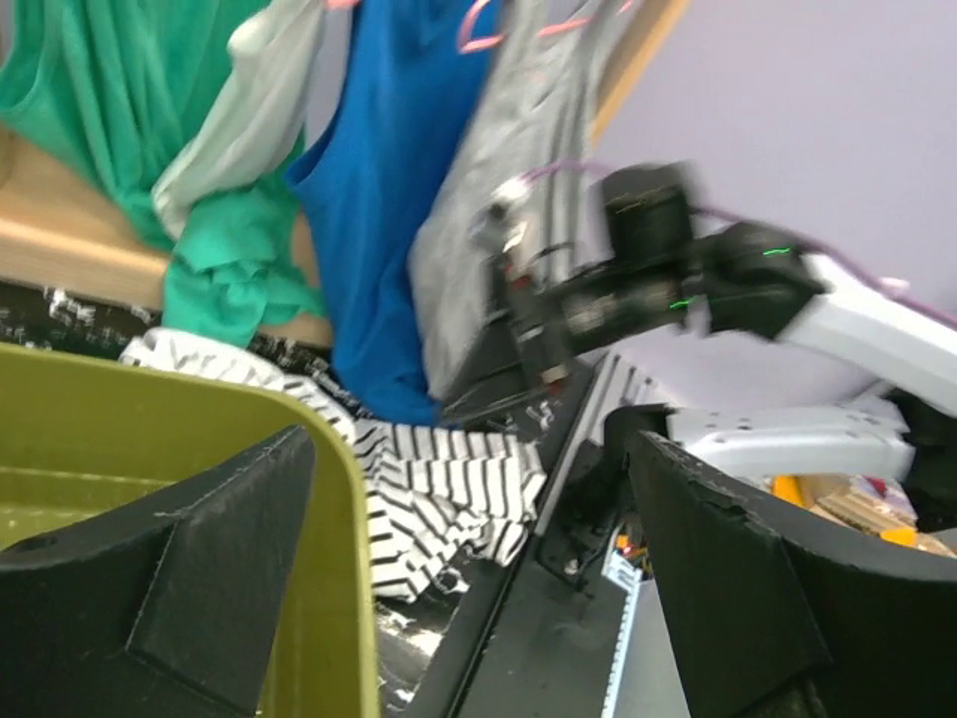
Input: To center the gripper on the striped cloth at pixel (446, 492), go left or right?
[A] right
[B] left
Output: [B] left
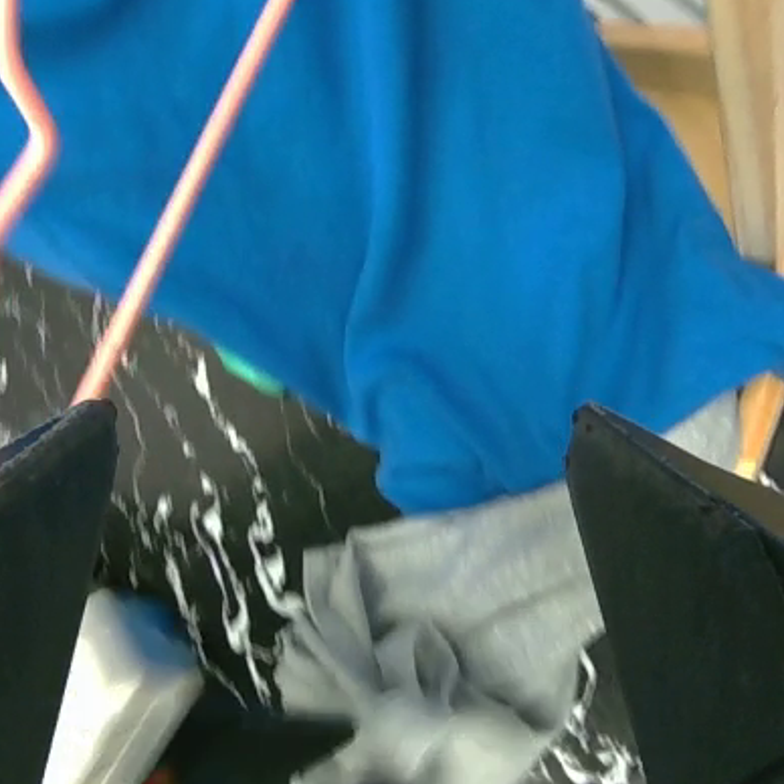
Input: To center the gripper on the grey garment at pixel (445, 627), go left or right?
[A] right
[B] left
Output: [A] right
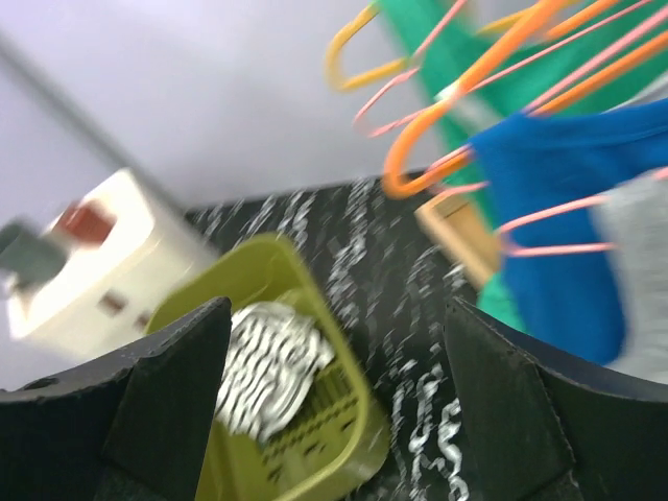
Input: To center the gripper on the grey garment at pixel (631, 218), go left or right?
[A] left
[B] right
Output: [B] right
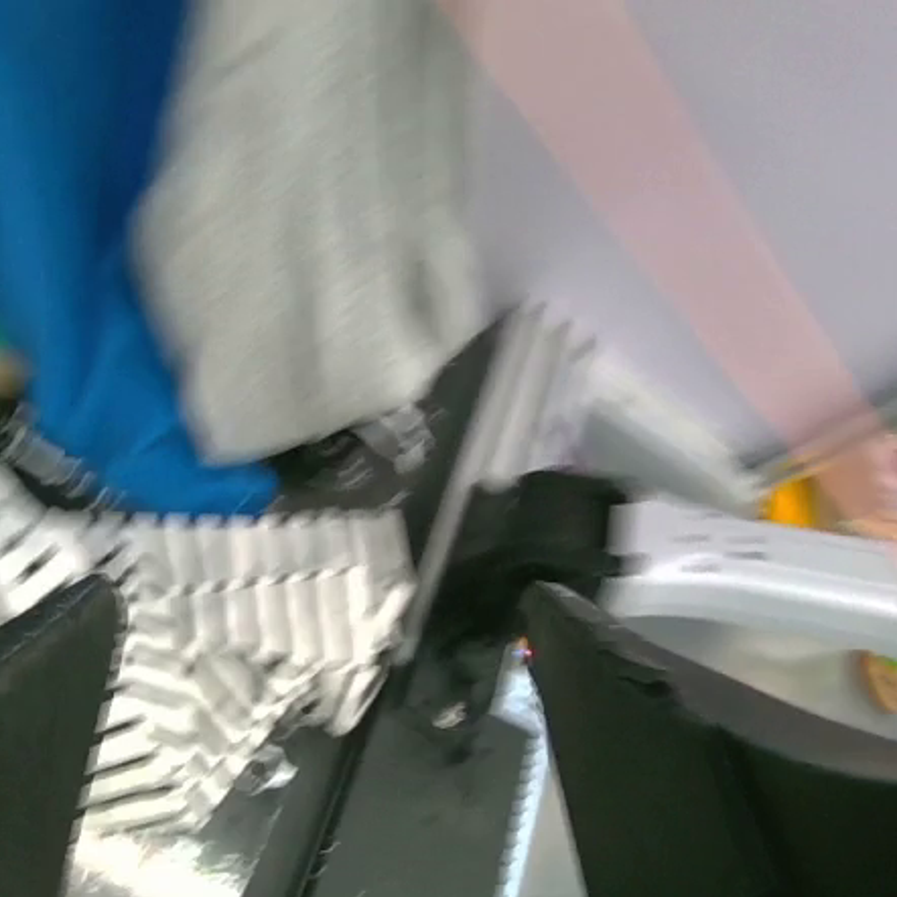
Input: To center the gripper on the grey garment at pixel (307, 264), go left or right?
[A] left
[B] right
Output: [A] left
